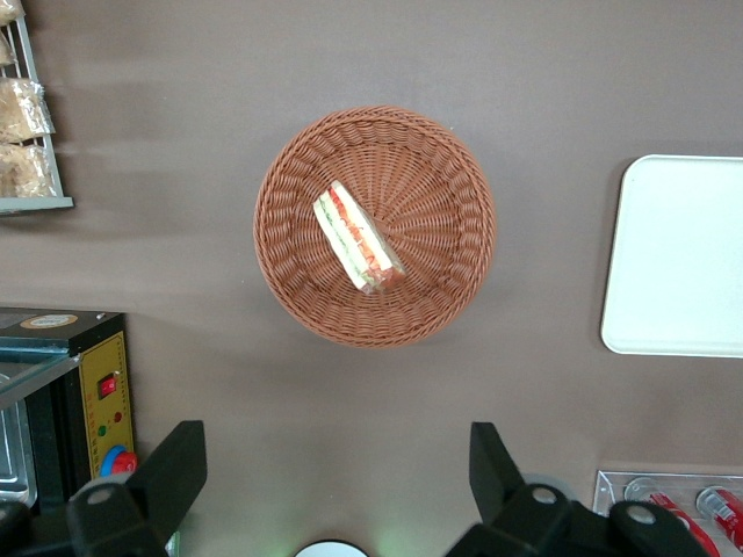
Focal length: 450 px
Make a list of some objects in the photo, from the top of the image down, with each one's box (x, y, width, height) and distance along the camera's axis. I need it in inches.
gray metal rack: [0, 17, 73, 199], 21.9 in
brown wicker basket: [254, 106, 242, 242], 22.4 in
packaged bread: [0, 144, 56, 53], 22.0 in
white tray: [601, 155, 142, 202], 23.8 in
wrapped sandwich: [313, 181, 92, 113], 19.1 in
black yellow toaster oven: [0, 308, 136, 206], 21.0 in
white tray: [593, 470, 150, 87], 26.2 in

